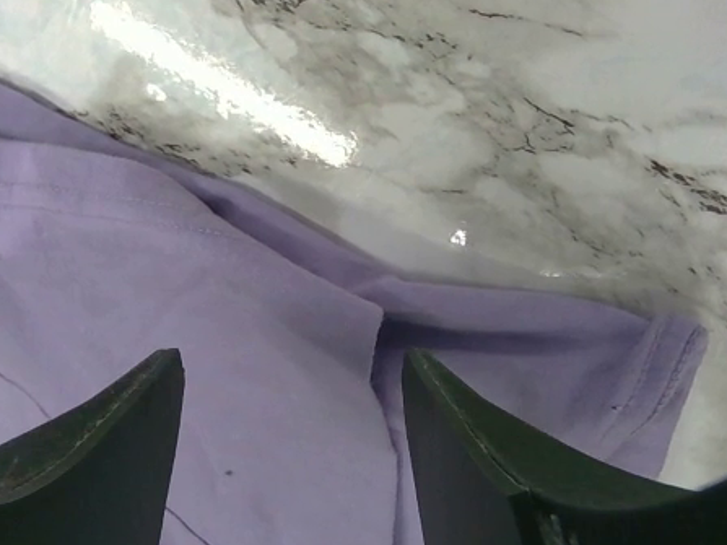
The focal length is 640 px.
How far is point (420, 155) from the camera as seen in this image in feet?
0.563

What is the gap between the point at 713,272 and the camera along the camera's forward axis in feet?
0.527

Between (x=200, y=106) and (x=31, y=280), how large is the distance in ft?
0.274

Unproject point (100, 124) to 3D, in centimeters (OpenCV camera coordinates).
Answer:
(-8.5, -4.8, 20.0)

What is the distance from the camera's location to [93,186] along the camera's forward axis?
0.589ft

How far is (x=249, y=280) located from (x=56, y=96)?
94 millimetres

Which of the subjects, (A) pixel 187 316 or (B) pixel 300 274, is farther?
(A) pixel 187 316

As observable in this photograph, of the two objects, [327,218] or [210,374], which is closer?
[327,218]

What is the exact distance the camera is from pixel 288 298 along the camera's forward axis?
0.176 metres

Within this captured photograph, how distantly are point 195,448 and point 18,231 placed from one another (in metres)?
0.099

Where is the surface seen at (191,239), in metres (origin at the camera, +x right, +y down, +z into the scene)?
(-0.047, -0.009, 0.172)

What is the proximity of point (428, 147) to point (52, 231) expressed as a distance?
0.115 meters

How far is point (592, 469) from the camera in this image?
3.19 inches

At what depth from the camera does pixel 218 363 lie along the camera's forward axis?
20.4 centimetres

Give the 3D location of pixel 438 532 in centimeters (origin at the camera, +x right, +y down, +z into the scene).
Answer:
(1.3, 4.5, 11.0)

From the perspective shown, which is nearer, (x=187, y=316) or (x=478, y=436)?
(x=478, y=436)

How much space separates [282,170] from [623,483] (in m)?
0.135

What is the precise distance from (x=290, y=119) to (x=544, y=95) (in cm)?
6.7

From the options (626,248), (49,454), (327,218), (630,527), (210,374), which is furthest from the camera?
(210,374)

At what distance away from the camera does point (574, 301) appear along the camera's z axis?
0.551 feet

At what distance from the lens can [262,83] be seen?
0.580 ft

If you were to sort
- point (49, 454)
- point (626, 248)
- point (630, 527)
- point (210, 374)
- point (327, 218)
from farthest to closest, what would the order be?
point (210, 374)
point (327, 218)
point (626, 248)
point (49, 454)
point (630, 527)

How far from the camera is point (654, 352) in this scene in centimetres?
15.4
